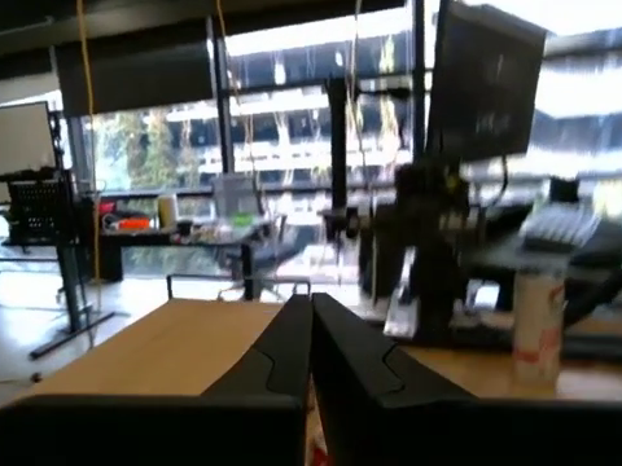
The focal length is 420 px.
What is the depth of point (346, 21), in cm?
291.3
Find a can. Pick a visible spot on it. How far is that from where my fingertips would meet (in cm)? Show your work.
Where the fingertips would meet: pixel (305, 310), depth ≈ 11.0 cm
Can: pixel (538, 284), depth ≈ 55.0 cm
Forward = object depth - fingertip depth = 55.0 - 11.0 = 44.0 cm
Right of the fingertips ≈ 34.9 cm
Down from the fingertips ≈ 4.3 cm
Total distance = √(forward² + right² + down²) = √(44.0² + 34.9² + 4.3²) = 56.3 cm
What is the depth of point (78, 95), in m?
3.530
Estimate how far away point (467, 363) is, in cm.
63.9
